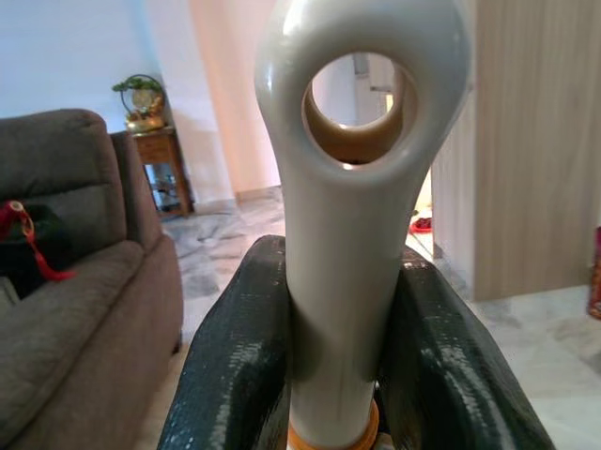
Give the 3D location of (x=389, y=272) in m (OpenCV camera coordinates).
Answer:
(0.014, 0.008, 0.064)

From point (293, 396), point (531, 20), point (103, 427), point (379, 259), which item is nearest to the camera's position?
point (379, 259)

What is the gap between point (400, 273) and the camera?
0.241ft

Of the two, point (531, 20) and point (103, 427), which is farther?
point (531, 20)

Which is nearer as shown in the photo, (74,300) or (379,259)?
(379,259)

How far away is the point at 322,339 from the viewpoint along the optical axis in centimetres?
7.0

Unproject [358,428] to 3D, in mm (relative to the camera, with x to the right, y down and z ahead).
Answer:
(13, 49, 90)

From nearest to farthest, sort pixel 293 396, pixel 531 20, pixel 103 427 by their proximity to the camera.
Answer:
pixel 293 396
pixel 103 427
pixel 531 20

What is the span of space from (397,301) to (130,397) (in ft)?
3.29

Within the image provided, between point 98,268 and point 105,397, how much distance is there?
11.38 inches

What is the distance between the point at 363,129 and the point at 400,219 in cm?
1.8

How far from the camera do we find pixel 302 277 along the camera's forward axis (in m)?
0.07

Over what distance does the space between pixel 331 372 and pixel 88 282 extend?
94.4 cm

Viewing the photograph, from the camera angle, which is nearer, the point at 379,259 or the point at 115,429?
the point at 379,259

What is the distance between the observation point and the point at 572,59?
110.2 centimetres

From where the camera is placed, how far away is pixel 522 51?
1090mm

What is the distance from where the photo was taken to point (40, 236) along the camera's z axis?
87.4 centimetres

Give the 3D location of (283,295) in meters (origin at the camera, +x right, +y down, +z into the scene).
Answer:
(-0.004, 0.013, 0.067)

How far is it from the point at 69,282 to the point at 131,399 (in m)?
0.31

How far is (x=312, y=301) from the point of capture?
0.217ft

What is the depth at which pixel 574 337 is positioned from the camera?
3.833 feet

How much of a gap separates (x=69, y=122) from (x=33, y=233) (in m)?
0.29

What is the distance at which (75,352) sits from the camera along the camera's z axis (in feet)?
2.62
